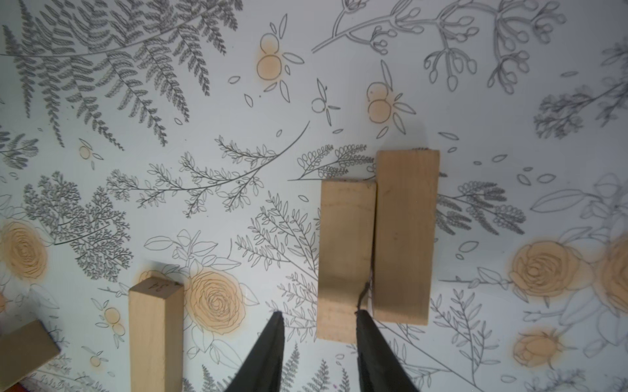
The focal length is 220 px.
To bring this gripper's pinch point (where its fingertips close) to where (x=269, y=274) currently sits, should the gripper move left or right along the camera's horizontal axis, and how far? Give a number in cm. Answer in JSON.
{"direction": "left", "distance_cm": 2.9}

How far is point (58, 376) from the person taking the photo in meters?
0.172

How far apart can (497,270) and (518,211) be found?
2.9cm

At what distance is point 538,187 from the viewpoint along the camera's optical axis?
0.100 m

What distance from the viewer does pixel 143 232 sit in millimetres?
139

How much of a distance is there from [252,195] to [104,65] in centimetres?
11.0

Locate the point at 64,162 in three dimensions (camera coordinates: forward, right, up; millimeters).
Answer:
(140, -162, 21)

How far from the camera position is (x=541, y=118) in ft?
0.316

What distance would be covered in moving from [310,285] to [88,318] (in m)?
0.167

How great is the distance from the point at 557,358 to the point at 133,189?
0.249 meters

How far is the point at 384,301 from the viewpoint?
0.344 ft

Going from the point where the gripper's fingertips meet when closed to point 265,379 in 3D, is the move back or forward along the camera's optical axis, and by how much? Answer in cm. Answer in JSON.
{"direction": "back", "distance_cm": 2.9}

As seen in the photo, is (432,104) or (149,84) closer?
(432,104)

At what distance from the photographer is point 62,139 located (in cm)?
13.8

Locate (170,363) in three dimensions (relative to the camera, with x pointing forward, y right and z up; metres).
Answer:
(0.136, -0.091, -0.096)

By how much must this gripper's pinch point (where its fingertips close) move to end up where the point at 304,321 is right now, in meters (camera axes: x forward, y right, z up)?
(0.035, -0.008, -0.018)

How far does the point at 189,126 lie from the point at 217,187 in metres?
0.035

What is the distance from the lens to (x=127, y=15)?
11.9 centimetres

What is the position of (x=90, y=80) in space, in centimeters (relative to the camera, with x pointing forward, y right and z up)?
(12.9, -13.3, 6.4)

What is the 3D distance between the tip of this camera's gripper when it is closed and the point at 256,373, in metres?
0.037

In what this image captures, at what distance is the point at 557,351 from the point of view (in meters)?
0.110

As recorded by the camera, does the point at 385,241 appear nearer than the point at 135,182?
Yes

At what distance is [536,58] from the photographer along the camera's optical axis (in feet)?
0.306

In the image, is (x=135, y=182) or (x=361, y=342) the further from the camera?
(x=135, y=182)

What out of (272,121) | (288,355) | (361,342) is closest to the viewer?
(361,342)

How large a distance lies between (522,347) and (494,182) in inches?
3.23

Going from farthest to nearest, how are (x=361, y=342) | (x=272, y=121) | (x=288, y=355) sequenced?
(x=288, y=355), (x=272, y=121), (x=361, y=342)
